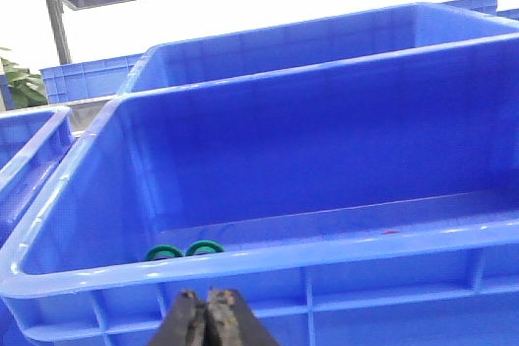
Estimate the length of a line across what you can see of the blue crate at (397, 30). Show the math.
Actual span ≈ 42.6 cm
Opposite edges: (132, 70), (490, 16)
Apparent span = √((490 - 132)² + (70 - 16)²) = 362 px
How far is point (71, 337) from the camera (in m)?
0.22
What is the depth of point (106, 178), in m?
0.40
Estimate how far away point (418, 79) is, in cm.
46.5
